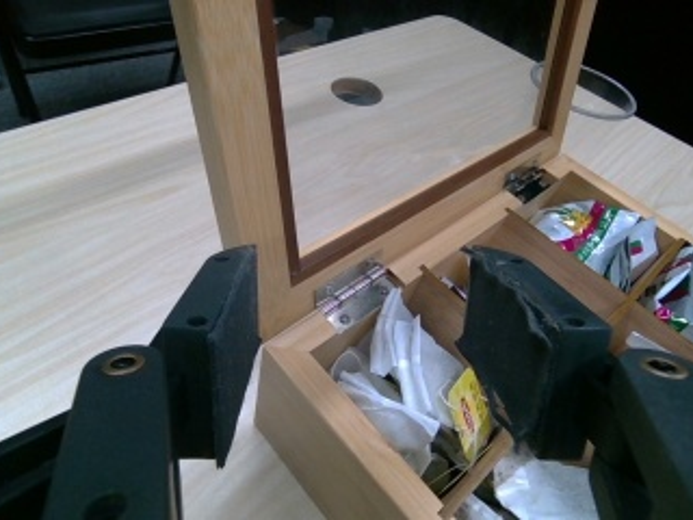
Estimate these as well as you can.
What depth would a depth sensor at the camera report for the surface at x=245, y=471?
(a) 21.0 cm (b) 11.6 cm
=> a
I need the actual distance from the surface at x=473, y=438 to the surface at x=267, y=304, not the on-screen one.
(a) 15.1 cm (b) 9.4 cm
=> b
Work out how much farther the surface at x=161, y=70 lies from the camera than the surface at x=367, y=456 does.
(a) 134.6 cm (b) 250.1 cm
=> a
closest to cam between the surface at x=111, y=295 and the surface at x=425, y=488?
(a) the surface at x=111, y=295 (b) the surface at x=425, y=488
=> b
Estimate how far from the lens the surface at x=267, y=304 is.
(a) 7.6 cm (b) 16.6 cm
=> b
In this picture, how far from the camera is the surface at x=473, y=438?
(a) 18.2 cm (b) 12.9 cm
=> a
